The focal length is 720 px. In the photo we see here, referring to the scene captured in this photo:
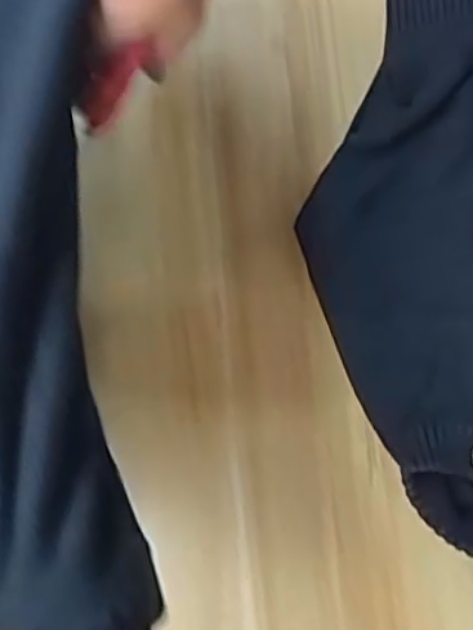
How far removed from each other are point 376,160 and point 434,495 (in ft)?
0.89

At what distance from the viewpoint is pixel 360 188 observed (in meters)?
0.58

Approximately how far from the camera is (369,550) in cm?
57.6

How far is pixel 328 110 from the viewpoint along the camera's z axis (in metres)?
0.69

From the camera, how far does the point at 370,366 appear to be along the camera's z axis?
0.56 m

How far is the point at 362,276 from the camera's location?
57.3 cm

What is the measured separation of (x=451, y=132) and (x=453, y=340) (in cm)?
17.4

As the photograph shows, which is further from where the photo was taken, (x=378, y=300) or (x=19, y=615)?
(x=378, y=300)

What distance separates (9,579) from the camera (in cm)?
34.2

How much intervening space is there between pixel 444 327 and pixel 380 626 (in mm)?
234

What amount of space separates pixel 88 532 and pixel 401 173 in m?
0.37

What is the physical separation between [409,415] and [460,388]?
46mm

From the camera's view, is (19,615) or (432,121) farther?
(432,121)

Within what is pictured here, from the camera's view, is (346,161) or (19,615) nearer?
(19,615)

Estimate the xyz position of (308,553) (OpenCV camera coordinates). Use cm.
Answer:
(5.8, 18.1, 56.1)

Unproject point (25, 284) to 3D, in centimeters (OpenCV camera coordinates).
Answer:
(-10.1, -1.6, 36.6)

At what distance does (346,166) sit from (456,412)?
221 millimetres

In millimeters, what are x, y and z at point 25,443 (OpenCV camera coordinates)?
(-97, 59, 357)

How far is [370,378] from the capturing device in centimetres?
55.9

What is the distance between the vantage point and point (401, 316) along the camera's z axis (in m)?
0.57

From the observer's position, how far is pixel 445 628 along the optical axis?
1.863 ft
